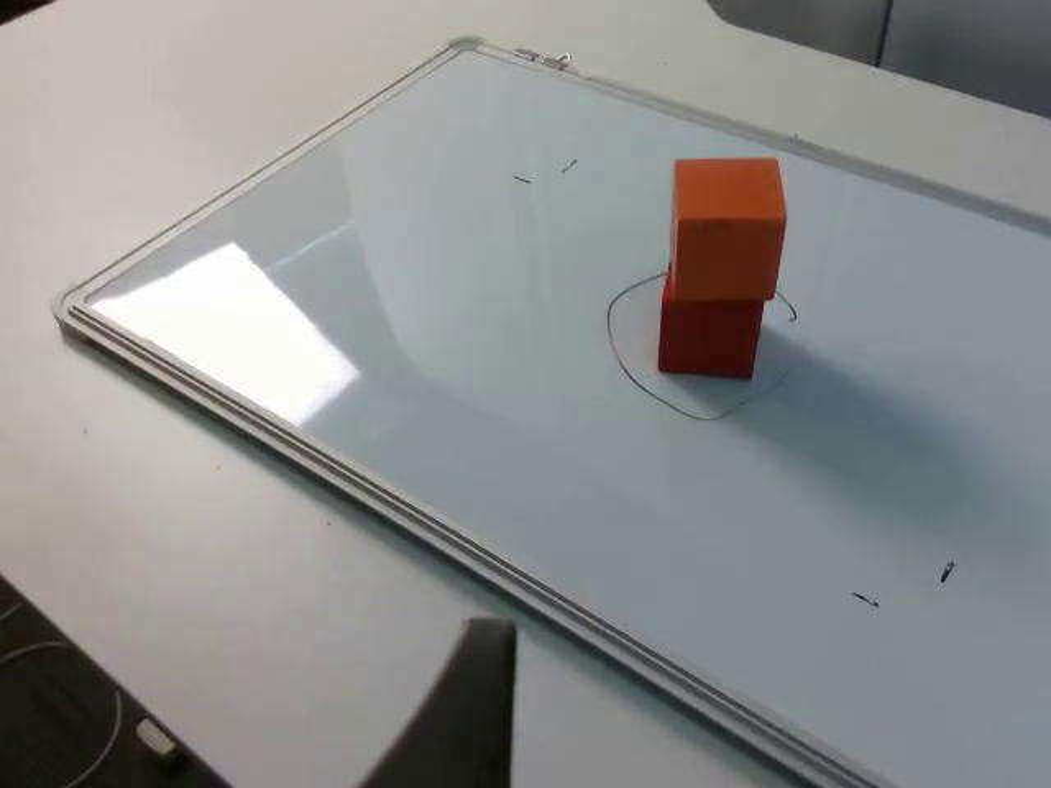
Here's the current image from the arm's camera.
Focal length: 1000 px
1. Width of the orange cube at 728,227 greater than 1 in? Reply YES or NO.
YES.
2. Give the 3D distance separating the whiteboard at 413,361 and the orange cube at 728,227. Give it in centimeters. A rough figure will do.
19
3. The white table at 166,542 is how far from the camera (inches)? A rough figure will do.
19
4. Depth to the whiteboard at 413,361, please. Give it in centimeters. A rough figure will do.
55
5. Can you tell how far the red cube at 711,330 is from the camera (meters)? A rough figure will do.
0.51
